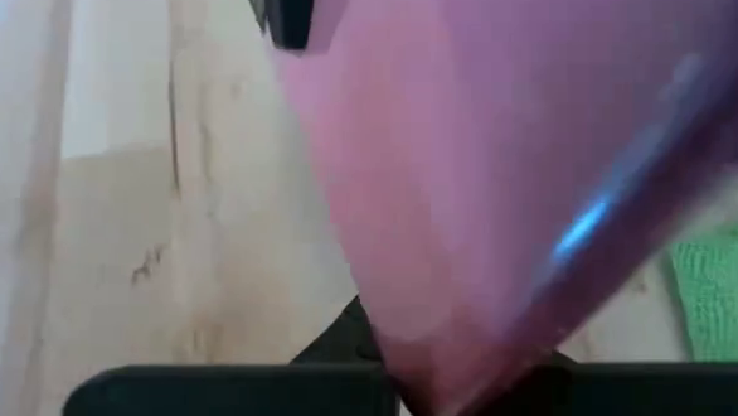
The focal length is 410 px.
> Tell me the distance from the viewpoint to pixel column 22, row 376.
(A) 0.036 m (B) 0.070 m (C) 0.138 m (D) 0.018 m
(C)
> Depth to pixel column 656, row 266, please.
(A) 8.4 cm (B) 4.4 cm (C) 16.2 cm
(C)
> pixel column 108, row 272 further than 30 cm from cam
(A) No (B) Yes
(A)
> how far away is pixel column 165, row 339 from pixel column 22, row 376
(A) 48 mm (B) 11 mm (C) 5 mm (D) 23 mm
(A)
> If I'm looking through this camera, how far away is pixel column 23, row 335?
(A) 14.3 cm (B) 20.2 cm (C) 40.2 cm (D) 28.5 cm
(A)
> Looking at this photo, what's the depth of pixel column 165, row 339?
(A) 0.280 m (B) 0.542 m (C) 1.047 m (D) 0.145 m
(D)
